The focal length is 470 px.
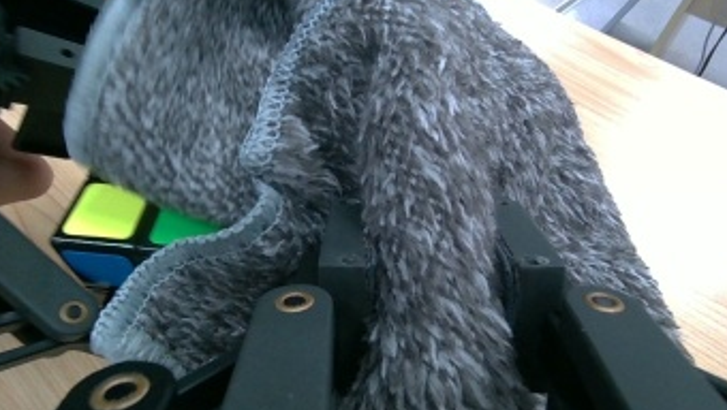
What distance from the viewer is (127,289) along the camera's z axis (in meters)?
0.089

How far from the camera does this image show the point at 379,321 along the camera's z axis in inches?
2.92

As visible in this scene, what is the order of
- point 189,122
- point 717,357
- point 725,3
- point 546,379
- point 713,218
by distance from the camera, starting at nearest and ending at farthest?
1. point 546,379
2. point 189,122
3. point 717,357
4. point 713,218
5. point 725,3

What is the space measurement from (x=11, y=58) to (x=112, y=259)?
0.064m

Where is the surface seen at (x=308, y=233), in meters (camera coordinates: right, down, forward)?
(-0.011, 0.006, 0.095)

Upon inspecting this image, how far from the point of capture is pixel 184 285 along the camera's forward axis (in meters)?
0.092

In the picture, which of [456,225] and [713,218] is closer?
[456,225]

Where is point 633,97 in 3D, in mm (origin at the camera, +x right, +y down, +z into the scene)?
(227, -91, 378)

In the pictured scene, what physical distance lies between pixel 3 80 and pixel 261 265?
8.5cm

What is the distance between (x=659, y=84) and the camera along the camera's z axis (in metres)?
0.396

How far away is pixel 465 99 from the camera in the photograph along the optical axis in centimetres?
8.7

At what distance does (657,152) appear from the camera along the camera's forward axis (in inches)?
13.14

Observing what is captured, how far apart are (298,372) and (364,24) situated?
0.215ft

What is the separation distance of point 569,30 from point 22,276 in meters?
0.475

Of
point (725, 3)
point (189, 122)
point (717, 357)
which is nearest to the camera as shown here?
point (189, 122)

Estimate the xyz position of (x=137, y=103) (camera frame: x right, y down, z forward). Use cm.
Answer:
(-5.6, -2.5, 11.8)

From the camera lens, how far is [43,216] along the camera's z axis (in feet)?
0.802

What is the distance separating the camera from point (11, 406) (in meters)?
0.188

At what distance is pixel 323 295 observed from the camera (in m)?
0.071

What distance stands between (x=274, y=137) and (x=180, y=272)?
32 millimetres

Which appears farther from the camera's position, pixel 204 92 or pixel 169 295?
pixel 204 92

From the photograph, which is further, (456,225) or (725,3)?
(725,3)

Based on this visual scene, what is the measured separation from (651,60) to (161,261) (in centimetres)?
47.7
